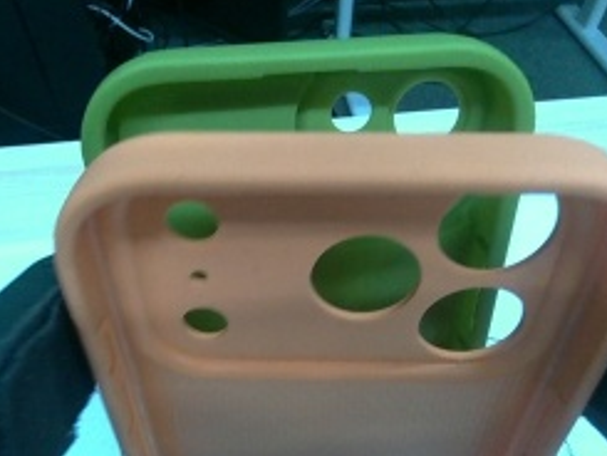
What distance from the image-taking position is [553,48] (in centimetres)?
167.2

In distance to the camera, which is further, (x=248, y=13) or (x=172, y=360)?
(x=248, y=13)

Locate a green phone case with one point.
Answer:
(298, 92)

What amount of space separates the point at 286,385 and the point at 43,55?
124.2 cm

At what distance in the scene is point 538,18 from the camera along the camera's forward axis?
1782mm

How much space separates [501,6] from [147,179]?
6.673 feet

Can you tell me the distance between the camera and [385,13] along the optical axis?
1.79 m

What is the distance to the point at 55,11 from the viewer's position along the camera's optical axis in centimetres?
107.3

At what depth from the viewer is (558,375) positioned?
0.278 ft

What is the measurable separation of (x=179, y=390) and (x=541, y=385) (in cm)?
5.9

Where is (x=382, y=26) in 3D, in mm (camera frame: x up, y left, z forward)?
(647, -251, 1752)

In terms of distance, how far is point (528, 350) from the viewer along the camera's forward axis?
84 millimetres

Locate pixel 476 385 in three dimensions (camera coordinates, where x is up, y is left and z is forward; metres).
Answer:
(-0.026, -0.028, 0.088)

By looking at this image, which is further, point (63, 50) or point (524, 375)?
point (63, 50)

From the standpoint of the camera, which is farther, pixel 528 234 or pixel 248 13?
pixel 248 13

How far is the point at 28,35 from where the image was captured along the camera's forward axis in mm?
1090

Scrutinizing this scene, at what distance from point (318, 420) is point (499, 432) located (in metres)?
0.03

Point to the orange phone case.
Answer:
(348, 353)

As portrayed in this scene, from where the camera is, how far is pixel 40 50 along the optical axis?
1118 millimetres
